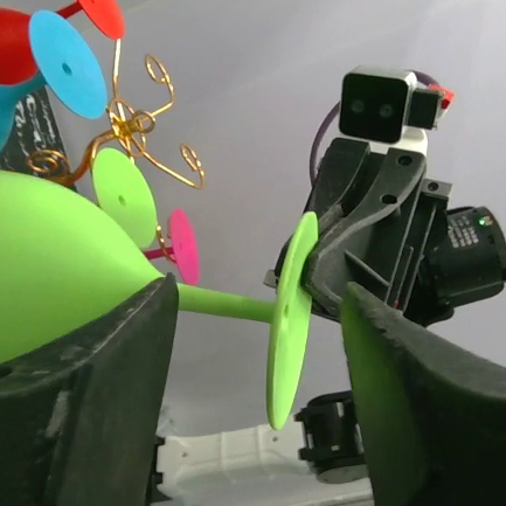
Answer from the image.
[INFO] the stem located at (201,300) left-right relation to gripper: left
